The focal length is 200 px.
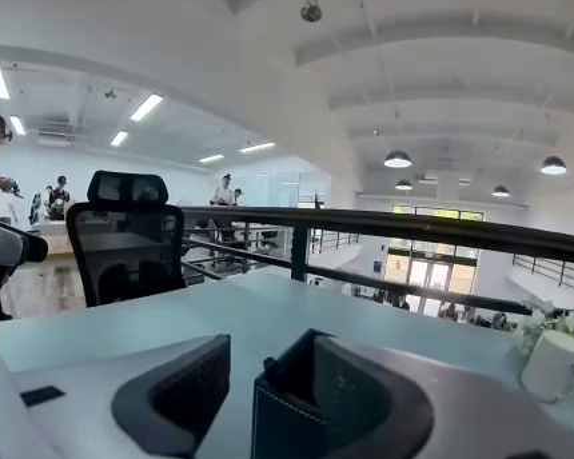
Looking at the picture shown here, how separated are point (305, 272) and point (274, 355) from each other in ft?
1.659

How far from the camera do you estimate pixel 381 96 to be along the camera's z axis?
144.44 inches

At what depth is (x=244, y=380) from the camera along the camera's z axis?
243 millimetres

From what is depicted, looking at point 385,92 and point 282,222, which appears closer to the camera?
point 282,222

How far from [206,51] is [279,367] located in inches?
112.66

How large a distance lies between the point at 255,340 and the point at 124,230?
77.0 centimetres

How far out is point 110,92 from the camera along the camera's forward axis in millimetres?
2203

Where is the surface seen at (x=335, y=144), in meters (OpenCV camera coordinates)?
(1.250, -2.144, 4.877)

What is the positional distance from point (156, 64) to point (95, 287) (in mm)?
2044

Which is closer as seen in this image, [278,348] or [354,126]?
[278,348]

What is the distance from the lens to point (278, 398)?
4.00 inches

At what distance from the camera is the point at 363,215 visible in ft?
2.113

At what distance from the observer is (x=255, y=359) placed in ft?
0.968

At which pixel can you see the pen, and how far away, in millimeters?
(271, 367), 124 millimeters

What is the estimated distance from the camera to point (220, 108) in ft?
6.923

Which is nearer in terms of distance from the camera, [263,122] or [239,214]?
[239,214]

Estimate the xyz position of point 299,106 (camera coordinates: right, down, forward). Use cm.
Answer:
(26.6, -231.8, 347.1)

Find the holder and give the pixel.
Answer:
(287, 432)

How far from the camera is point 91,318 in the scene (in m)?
0.283
